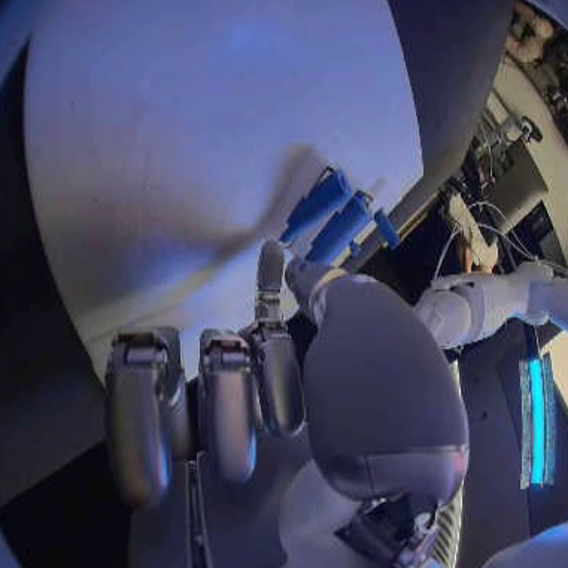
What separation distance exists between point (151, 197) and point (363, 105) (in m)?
0.107

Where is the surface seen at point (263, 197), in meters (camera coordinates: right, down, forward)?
(-0.012, -0.038, 0.107)

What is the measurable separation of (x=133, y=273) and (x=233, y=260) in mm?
66

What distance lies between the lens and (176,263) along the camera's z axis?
3.91 inches

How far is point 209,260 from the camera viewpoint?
11.8 cm

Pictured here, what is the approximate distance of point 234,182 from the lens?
87 millimetres

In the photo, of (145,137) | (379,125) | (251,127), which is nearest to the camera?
(145,137)

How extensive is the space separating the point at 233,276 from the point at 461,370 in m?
3.289

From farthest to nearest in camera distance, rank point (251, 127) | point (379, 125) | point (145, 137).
point (379, 125) → point (251, 127) → point (145, 137)

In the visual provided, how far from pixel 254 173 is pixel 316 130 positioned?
36 mm

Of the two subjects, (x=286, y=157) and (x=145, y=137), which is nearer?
(x=145, y=137)

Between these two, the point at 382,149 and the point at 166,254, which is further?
the point at 382,149

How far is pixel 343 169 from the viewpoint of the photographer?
5.12 inches

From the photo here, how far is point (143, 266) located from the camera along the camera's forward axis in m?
0.083

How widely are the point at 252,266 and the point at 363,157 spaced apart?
10.8 cm

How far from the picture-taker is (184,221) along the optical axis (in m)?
0.083

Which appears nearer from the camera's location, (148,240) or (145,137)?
(145,137)

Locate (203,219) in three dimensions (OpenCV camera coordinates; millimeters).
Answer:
(-38, -25, 91)

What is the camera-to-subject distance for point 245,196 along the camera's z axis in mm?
98

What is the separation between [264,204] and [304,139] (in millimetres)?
37

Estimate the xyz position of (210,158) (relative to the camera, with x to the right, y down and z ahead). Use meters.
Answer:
(-0.028, -0.039, 0.070)

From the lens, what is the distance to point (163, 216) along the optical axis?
0.243 feet

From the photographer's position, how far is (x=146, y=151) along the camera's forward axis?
52 millimetres
